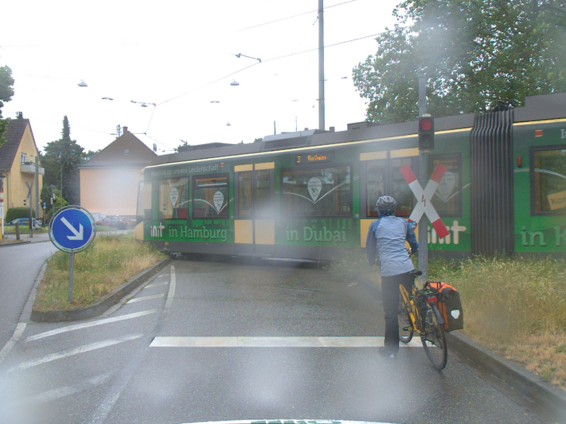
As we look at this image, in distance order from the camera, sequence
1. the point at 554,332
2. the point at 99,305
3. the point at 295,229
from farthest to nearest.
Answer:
the point at 295,229 > the point at 99,305 > the point at 554,332

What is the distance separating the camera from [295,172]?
17.7 metres

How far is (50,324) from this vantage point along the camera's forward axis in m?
8.06

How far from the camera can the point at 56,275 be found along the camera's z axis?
11.2 m

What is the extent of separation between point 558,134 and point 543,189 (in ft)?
3.26

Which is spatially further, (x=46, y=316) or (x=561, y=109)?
(x=561, y=109)

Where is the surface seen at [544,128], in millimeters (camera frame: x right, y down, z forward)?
(4945, -1501, 10952)

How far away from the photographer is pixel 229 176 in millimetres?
16342

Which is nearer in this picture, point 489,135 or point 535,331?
point 535,331

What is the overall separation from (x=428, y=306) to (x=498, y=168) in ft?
20.5

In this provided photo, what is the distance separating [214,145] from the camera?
17.5 metres

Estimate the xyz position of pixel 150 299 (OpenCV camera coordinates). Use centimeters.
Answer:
(-206, 129, 882)

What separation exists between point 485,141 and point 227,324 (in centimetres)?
678

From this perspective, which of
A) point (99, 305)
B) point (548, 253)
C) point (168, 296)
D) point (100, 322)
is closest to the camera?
point (100, 322)

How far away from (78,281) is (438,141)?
25.2 ft

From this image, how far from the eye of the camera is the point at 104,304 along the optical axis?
844cm

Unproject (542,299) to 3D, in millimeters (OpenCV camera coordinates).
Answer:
(3133, 1004, 7001)

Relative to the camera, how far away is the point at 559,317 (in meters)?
6.73

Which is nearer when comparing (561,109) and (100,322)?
(100,322)

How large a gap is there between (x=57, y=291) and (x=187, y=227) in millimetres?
7932

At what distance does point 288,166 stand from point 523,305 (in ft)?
27.9

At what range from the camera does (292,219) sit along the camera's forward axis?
14.8 meters

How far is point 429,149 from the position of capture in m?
12.2
